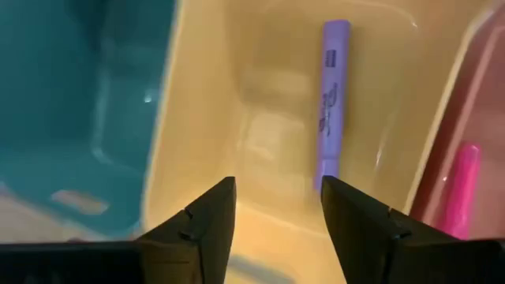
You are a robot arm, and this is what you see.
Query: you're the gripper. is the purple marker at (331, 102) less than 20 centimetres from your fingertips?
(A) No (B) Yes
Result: (B)
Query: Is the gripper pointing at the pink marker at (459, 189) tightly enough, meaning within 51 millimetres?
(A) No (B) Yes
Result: (A)
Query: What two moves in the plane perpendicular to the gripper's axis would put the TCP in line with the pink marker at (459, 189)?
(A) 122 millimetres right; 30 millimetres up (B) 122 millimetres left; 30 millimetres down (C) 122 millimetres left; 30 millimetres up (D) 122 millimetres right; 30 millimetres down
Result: (D)
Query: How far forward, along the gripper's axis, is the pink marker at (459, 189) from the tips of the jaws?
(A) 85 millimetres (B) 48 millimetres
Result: (B)
